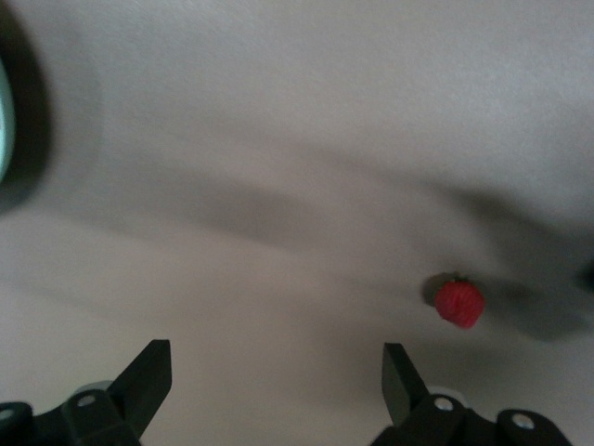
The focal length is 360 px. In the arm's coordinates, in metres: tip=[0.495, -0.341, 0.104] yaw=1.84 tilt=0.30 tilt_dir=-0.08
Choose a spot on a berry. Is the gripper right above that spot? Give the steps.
Berry: pixel (459, 302)
Where the gripper would land: (300, 257)
Gap right in the image ≈ 0.110 m
Gap up in the image ≈ -0.021 m
Image right, in the arm's axes = (cos(yaw), sin(yaw)) = (cos(1.84), sin(1.84)) = (-0.266, 0.964)
Image up, in the arm's axes = (-sin(yaw), cos(yaw)) = (-0.964, -0.266)
Move = gap right * image right + gap up * image up = 0.110 * (-0.266, 0.964) + (-0.021) * (-0.964, -0.266) = (-0.009, 0.112) m
Target = tip + move = (0.495, -0.341) + (-0.009, 0.112) = (0.486, -0.229) m
Length of the move = sqrt((-0.009)^2 + 0.112^2) = 0.112 m
Lined up (within 0.02 m)? 0.112 >= 0.02, so no
